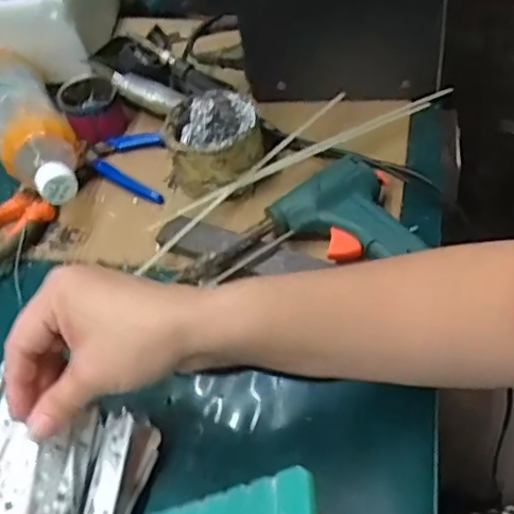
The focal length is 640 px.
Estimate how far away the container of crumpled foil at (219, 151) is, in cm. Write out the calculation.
Edges: (211, 90), (211, 191)
True size ≈ 8.9 cm
Apparent size = 191 - 90 = 101 px
Distance from the camera = focal length * true size / apparent size = 640 * 8.9 / 101 = 56.4 cm
